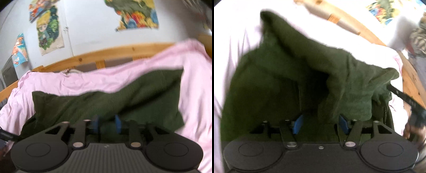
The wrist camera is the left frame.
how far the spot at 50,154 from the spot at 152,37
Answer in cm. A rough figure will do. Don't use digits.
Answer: fifty-seven centimetres
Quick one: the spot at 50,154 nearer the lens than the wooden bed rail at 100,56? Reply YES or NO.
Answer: YES
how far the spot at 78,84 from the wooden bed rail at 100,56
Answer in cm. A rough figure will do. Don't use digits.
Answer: eighteen centimetres
